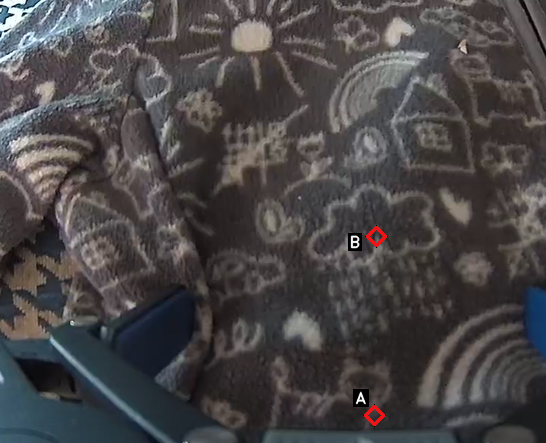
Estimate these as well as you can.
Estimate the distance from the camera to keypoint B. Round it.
The camera depth at keypoint B is 15 cm.
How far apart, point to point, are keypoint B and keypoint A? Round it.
A string stretched from keypoint B to keypoint A would measure 5 cm.
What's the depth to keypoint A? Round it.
In this image, the depth of keypoint A is roughly 13 cm.
